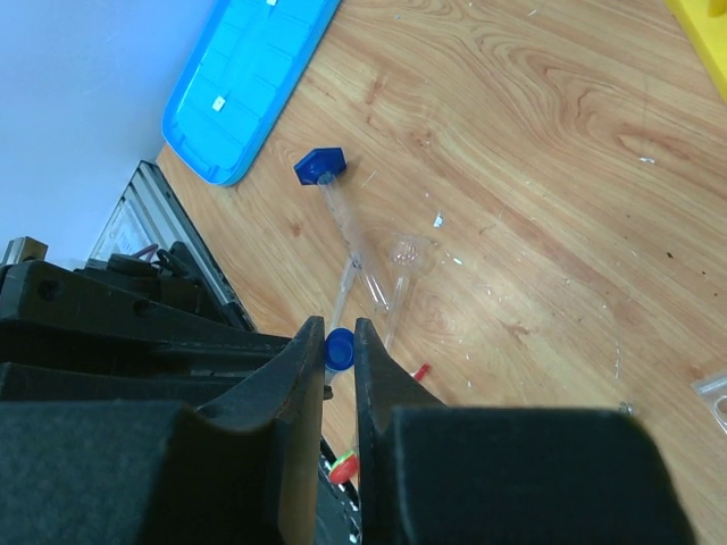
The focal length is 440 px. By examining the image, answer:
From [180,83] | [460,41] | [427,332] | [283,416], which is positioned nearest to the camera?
[283,416]

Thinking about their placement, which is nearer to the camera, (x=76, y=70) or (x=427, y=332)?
(x=427, y=332)

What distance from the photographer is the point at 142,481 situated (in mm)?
31

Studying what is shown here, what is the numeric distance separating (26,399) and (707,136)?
1.256 feet

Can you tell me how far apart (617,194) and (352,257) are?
233mm

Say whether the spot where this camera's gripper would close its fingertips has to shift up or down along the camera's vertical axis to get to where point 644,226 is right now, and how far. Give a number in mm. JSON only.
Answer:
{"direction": "up", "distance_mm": 49}

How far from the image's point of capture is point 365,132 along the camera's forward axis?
45.8 centimetres

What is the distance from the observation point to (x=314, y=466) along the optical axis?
0.108 m

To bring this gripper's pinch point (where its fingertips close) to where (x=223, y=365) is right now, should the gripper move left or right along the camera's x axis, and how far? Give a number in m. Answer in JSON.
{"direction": "left", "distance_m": 0.050}

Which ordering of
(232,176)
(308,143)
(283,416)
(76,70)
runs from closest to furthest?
(283,416), (308,143), (232,176), (76,70)

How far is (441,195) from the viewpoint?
0.393 meters

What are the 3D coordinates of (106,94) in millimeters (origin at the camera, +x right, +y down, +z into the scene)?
(-375, -258, 646)

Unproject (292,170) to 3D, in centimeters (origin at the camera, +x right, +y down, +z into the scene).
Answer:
(-7.9, -11.5, 51.4)

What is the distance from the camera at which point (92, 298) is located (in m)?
0.159

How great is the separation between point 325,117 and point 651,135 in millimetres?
319

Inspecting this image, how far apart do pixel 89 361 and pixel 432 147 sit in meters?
0.331

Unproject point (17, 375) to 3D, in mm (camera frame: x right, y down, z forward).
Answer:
(-106, 33, 135)

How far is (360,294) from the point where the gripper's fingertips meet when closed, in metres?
0.278

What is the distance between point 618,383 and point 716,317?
69mm

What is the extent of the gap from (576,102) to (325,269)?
0.883 ft

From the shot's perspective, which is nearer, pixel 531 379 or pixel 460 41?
pixel 531 379

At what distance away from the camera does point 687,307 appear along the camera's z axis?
0.276 meters

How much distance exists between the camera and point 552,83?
350 mm

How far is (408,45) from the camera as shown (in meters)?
0.444

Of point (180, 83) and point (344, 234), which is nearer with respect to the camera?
point (344, 234)

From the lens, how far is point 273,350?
186 mm

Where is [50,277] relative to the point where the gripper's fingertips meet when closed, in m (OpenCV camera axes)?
(-0.100, -0.017, 0.001)
